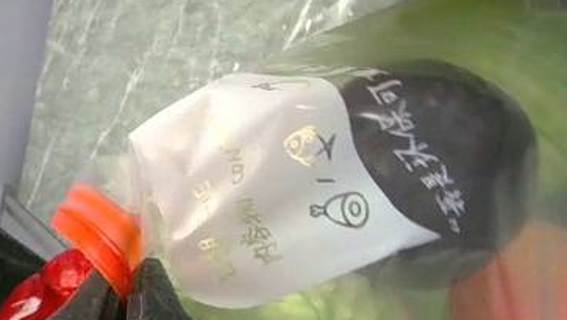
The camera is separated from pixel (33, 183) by 27 inches.
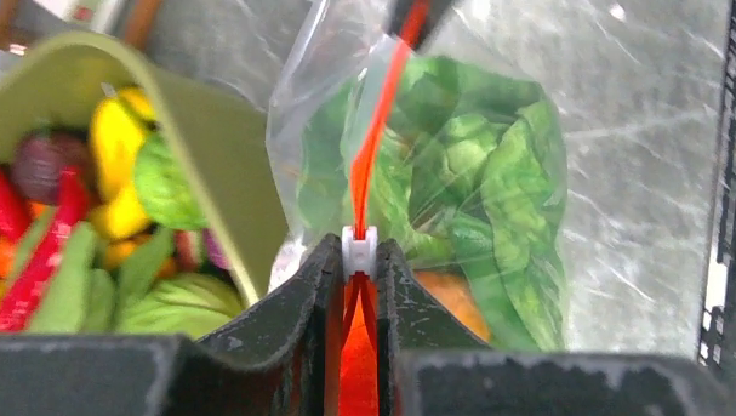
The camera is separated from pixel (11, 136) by 16 inches.
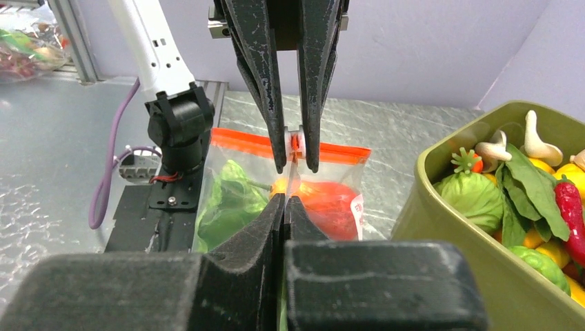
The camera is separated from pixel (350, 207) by 7 inches.
